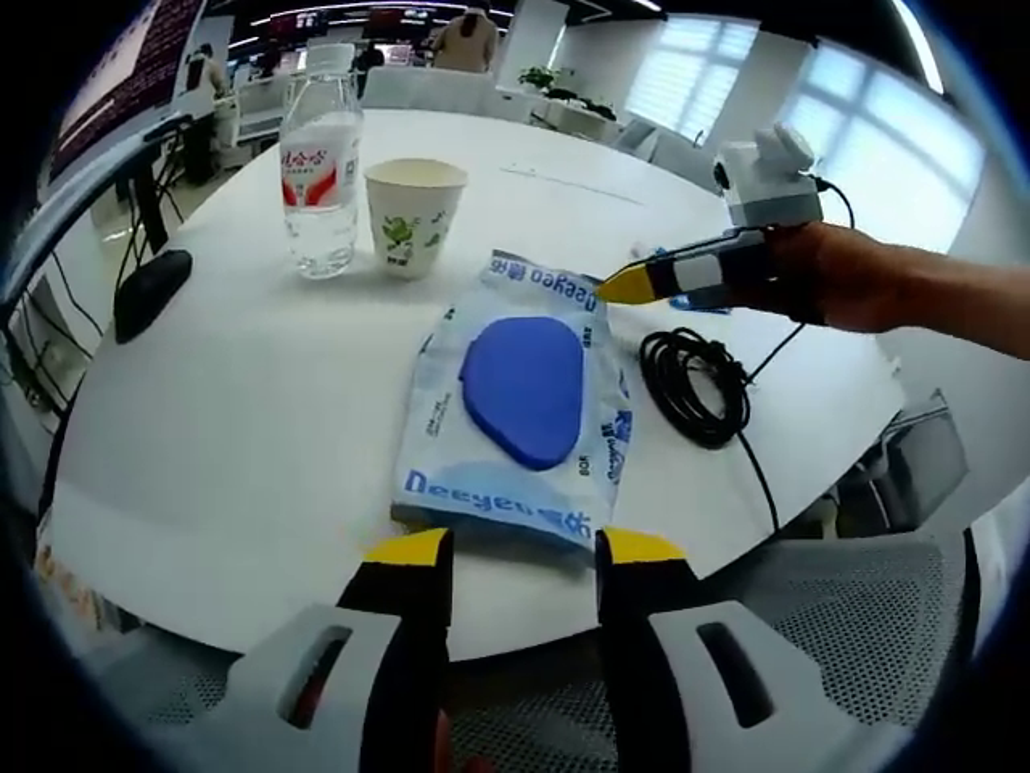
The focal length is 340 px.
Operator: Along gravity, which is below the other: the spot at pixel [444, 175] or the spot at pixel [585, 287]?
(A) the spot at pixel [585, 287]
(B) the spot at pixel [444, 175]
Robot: (A) the spot at pixel [585, 287]
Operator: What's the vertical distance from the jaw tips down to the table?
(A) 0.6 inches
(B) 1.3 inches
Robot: (B) 1.3 inches
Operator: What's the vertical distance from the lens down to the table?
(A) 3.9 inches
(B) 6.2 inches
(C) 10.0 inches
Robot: (B) 6.2 inches
